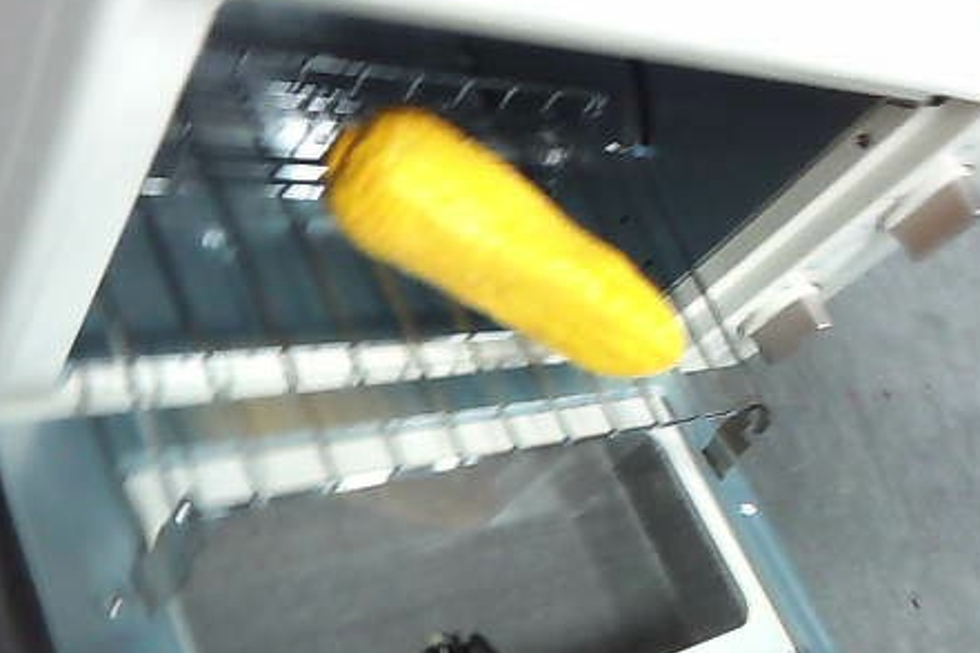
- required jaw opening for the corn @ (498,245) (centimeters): 4.1
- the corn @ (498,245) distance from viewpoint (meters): 0.298
